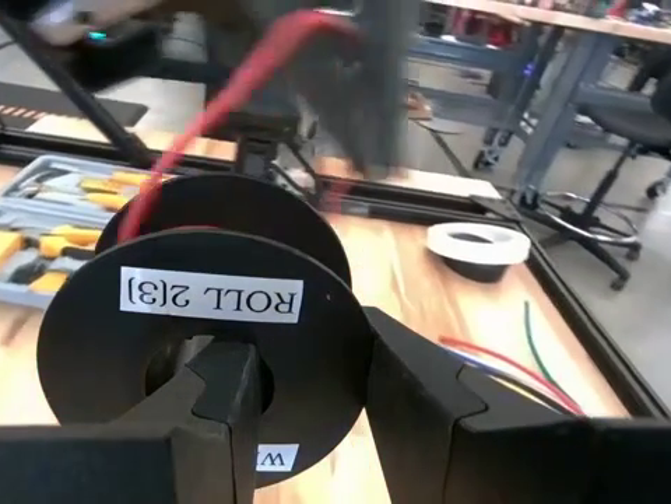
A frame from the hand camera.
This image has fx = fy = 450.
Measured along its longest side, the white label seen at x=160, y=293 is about 3.5 cm.
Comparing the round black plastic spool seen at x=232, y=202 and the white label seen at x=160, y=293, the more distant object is the round black plastic spool.
